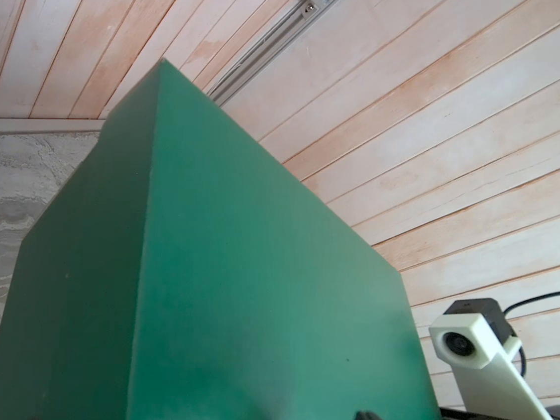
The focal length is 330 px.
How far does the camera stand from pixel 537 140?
661 mm

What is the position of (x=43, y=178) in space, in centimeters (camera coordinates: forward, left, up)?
(43.1, 34.5, 4.5)

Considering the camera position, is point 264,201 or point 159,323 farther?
point 264,201

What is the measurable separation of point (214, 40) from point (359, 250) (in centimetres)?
54.0

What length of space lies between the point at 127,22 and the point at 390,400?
1.662 ft

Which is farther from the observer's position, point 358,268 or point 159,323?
point 358,268

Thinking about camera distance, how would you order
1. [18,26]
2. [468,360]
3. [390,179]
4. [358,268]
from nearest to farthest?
[358,268], [468,360], [18,26], [390,179]

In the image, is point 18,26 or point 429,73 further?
point 429,73

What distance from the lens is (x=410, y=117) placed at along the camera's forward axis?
70.6cm

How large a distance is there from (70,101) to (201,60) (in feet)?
0.858

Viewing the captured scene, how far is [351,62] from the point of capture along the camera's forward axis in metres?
0.715

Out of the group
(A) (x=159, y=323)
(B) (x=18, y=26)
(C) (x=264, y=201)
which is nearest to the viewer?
(A) (x=159, y=323)

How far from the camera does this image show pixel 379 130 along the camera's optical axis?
2.382 feet

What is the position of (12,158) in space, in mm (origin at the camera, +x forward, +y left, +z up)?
(404, 371, 70)

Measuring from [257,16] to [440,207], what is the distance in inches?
18.85

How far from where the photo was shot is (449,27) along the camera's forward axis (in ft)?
2.169

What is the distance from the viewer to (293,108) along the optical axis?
76.6 cm

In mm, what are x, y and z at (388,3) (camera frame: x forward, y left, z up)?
(677, -176, 336)

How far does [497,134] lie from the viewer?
67.4 cm

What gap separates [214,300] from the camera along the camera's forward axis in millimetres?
90

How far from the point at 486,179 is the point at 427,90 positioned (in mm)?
179

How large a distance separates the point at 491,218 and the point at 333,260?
0.630 m

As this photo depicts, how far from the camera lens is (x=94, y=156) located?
116 millimetres
